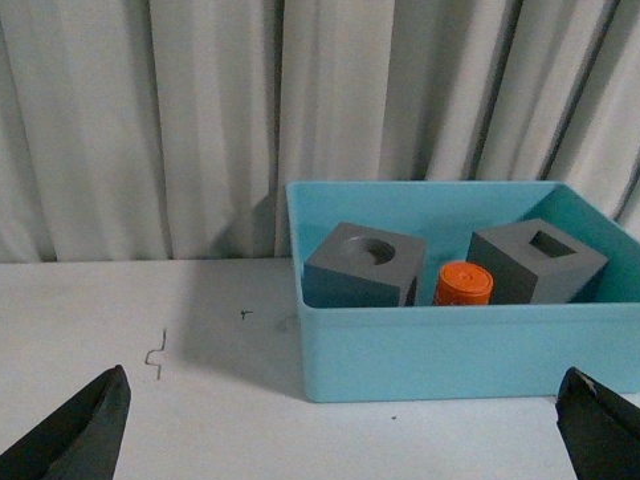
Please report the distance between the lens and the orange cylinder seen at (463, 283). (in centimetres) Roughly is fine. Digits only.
46
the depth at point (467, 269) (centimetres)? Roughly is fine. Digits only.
47
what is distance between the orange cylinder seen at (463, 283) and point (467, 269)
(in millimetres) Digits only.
23
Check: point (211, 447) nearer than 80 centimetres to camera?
Yes.
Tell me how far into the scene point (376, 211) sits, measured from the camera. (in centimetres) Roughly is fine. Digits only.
60
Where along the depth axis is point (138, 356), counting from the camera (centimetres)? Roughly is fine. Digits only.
47
